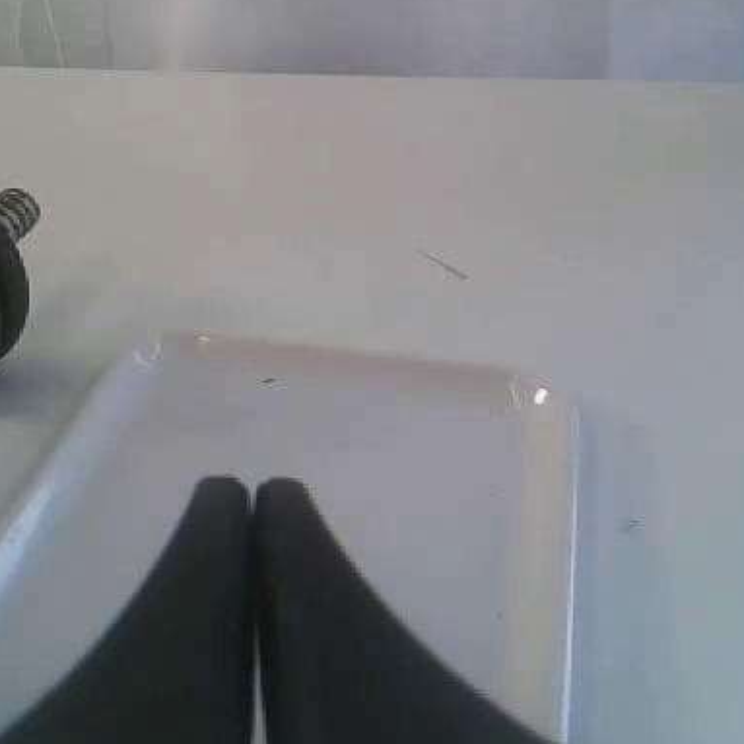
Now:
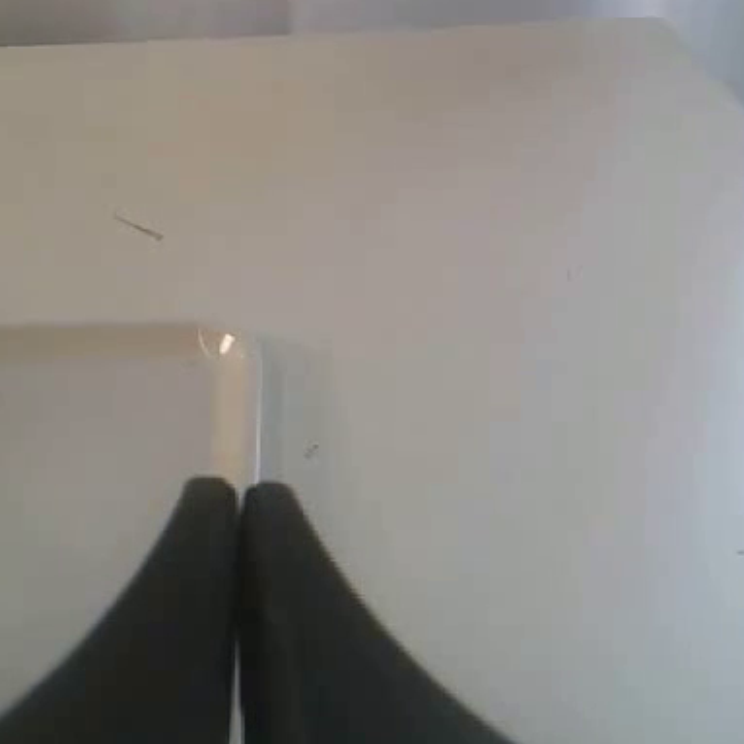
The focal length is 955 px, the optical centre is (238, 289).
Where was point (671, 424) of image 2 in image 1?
out of view
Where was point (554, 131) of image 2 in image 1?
out of view
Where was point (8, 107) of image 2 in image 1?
[316, 134]
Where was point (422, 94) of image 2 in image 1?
out of view
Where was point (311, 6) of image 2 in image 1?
[634, 53]
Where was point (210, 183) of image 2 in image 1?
[519, 228]
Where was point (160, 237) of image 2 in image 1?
[465, 278]
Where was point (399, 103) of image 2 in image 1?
[733, 164]
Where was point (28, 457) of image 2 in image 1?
[332, 477]
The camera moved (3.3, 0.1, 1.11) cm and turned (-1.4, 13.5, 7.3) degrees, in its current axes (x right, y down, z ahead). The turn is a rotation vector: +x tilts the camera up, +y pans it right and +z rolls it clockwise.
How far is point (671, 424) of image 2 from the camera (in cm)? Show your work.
Match in image 1: out of view, so can't triangulate
Depth ~ 31.8 cm
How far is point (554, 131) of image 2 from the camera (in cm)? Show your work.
Match in image 1: out of view, so can't triangulate
Depth ~ 48.8 cm
